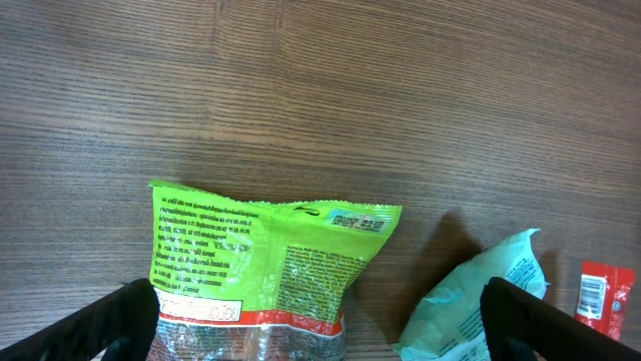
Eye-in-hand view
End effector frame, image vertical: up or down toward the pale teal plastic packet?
Down in the wrist-cam view.
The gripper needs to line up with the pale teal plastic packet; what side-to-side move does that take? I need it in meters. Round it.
Looks like 0.08m right.
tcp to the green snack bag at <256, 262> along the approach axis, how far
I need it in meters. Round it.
0.07m.
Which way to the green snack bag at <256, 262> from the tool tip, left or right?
Hmm, left.
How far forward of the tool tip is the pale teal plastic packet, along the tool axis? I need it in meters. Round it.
Close to 0.08m.
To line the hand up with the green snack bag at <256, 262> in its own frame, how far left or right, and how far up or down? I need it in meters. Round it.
It's 0.03m left and 0.05m down in the gripper's frame.
